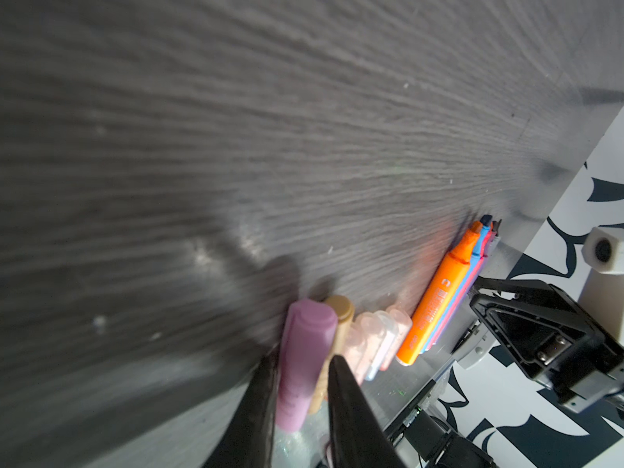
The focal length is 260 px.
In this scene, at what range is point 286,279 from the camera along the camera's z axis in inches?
3.15

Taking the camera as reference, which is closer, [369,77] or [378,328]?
[369,77]

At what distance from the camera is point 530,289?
0.27 metres

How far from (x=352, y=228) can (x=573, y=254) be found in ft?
2.40

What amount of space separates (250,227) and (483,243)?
0.18 m

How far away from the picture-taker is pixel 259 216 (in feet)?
0.20

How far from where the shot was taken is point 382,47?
0.06m

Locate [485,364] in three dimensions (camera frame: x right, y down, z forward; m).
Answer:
(0.464, 0.327, 0.739)

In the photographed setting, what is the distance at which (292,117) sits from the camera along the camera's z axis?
0.05 metres

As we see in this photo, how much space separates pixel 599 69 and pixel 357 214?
280 mm

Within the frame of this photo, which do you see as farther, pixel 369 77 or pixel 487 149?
pixel 487 149

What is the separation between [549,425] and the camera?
658mm

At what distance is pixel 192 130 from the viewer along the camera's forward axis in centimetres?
4.2

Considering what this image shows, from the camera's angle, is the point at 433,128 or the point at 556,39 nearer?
the point at 433,128

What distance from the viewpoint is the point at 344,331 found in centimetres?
9.7

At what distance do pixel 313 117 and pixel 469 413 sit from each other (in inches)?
39.26

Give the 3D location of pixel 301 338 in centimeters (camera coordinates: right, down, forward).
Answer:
(-0.3, 3.0, 8.1)

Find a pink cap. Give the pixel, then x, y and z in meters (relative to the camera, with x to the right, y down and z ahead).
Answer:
(308, 337), at (-0.001, 0.029, 0.080)
